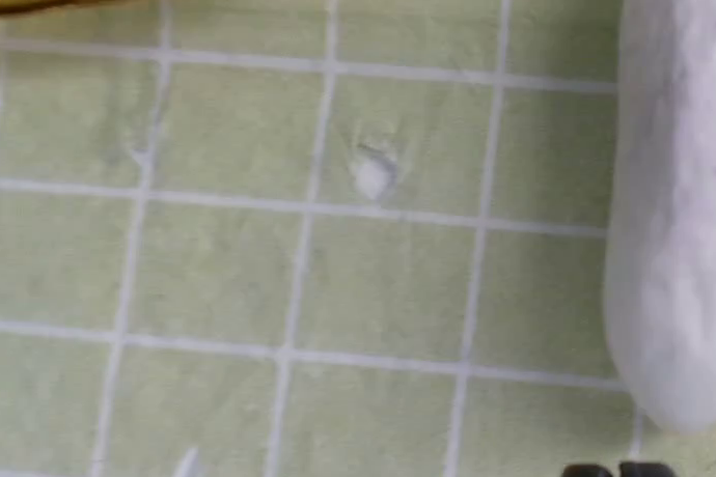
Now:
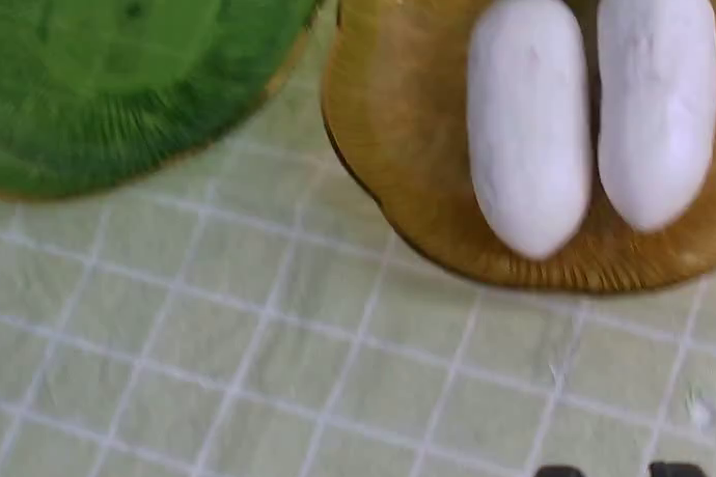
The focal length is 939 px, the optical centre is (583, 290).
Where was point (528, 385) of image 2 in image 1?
[100, 189]
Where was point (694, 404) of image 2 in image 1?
[359, 165]
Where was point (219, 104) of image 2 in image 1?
out of view
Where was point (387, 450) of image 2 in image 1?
out of view
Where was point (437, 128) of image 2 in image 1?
out of view
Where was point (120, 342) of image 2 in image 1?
out of view
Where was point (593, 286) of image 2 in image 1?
out of view
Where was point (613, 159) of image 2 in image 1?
out of view
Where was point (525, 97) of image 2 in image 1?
out of view
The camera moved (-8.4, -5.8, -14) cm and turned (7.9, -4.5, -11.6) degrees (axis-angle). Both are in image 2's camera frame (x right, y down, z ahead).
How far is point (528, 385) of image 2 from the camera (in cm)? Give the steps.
Match in image 1: (100, 189)
Lens distortion: small
With the camera's turn undone = (100, 189) rotated by (-7.9, 4.5, 11.6) degrees = (210, 236)
Shift in x = 210 - 528 = -318 px
Pixels from centre = 210 - 583 = -373 px
Depth = (focal length · move right - pixels from centre · move ahead) / shift = (939 · (-8.4) - (-373) · (-14)) / (-318) = (-7887.6 - 5222) / (-318) = -13109.6 / (-318) = 41.2 cm
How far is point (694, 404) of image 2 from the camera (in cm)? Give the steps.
Match in image 1: (359, 165)
Lens distortion: small
With the camera's turn undone = (359, 165) rotated by (-7.9, 4.5, 11.6) degrees = (453, 261)
Shift in x = 453 - 694 = -241 px
Pixels from centre = 453 - 583 = -130 px
Depth = (focal length · move right - pixels from centre · move ahead) / shift = (939 · (-8.4) - (-130) · (-14)) / (-241) = (-7887.6 - 1820) / (-241) = -9707.6 / (-241) = 40.3 cm
